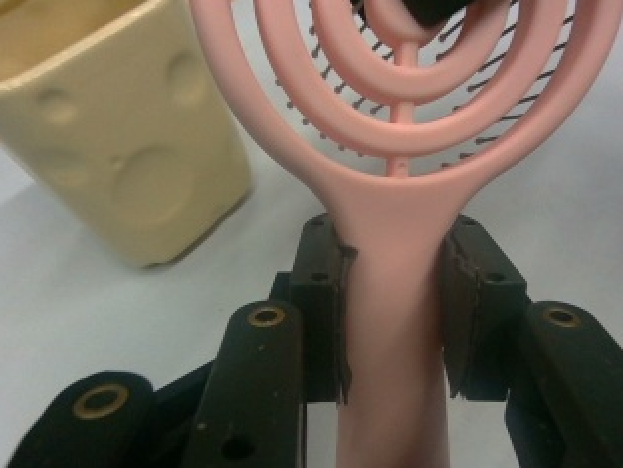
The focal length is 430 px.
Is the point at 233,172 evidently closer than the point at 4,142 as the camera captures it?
No

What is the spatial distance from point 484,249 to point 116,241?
6.87 inches

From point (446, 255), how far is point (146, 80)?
0.138m

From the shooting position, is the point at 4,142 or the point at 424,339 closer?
the point at 424,339

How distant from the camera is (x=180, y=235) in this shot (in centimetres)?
21.8

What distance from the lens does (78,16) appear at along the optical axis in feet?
0.693

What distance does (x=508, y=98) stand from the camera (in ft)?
0.231

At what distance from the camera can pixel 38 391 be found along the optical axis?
20.3 centimetres

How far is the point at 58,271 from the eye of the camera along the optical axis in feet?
0.795

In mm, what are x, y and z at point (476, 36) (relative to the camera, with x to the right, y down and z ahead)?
(27, -32, 69)

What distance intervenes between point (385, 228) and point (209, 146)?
5.79 inches

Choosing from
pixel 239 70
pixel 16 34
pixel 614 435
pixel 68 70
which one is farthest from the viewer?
pixel 16 34

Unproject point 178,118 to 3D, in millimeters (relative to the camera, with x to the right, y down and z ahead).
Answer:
(-55, -48, 184)

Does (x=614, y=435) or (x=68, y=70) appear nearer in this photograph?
(x=614, y=435)

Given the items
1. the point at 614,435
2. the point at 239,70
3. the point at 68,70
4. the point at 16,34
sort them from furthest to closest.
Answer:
the point at 16,34 → the point at 68,70 → the point at 239,70 → the point at 614,435

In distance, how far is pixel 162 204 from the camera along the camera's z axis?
0.656 ft

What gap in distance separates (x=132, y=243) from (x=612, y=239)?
0.223 m

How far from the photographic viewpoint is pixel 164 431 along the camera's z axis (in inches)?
2.52

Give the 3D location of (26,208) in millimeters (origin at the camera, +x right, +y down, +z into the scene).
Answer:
(-173, -16, 278)

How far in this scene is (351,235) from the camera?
0.253 feet

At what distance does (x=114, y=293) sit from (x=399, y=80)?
0.202 m

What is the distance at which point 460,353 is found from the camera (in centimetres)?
7.2

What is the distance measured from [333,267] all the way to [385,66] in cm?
3.4
